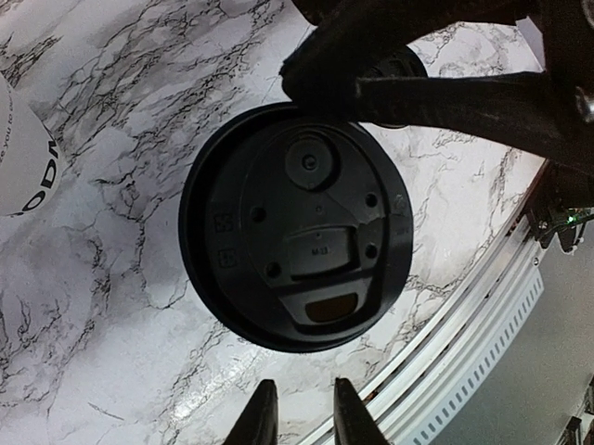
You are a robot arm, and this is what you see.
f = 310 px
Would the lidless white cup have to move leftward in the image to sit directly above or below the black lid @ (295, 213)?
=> no
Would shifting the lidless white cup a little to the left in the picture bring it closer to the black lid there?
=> no
